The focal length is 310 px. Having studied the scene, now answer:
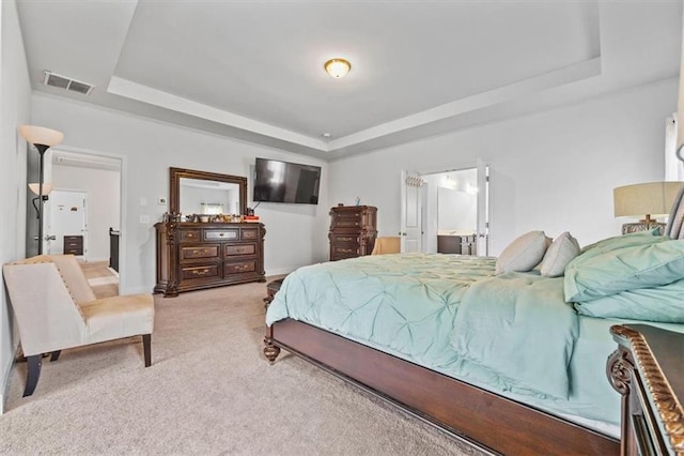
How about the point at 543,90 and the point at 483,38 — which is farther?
the point at 543,90

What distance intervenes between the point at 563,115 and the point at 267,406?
4.54 metres

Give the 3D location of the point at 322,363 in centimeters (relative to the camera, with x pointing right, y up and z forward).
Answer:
(-13, -86, 194)

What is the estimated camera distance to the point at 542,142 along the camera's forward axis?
4.02 meters

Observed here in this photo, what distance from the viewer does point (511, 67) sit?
3.32 metres

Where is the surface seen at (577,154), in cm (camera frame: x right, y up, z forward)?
(288, 90, 375)

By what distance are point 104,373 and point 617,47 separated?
476cm

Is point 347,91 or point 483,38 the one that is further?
point 347,91

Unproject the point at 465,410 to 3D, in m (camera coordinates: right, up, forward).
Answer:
(0.53, -0.78, 1.32)

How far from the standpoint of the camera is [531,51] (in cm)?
303

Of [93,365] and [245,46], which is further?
[245,46]

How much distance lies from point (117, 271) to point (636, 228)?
833cm

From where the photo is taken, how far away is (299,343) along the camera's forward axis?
2.11 metres

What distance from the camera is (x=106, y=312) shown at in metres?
2.08

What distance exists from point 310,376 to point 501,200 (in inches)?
144

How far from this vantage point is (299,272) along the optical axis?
7.21ft

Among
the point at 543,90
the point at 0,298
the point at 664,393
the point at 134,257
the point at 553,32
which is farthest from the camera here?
the point at 134,257

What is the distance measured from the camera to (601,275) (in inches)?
42.7

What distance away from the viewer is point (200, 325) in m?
3.06

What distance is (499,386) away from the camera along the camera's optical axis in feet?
4.05

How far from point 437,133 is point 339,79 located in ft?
6.91

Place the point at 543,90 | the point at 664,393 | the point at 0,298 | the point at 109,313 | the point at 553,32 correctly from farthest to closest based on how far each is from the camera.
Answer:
the point at 543,90 → the point at 553,32 → the point at 109,313 → the point at 0,298 → the point at 664,393

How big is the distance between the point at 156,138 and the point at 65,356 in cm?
329
